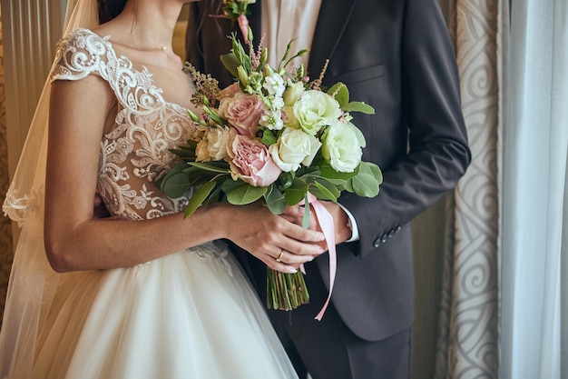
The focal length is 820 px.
the wedding bouquet measured width (meters) ... 0.31
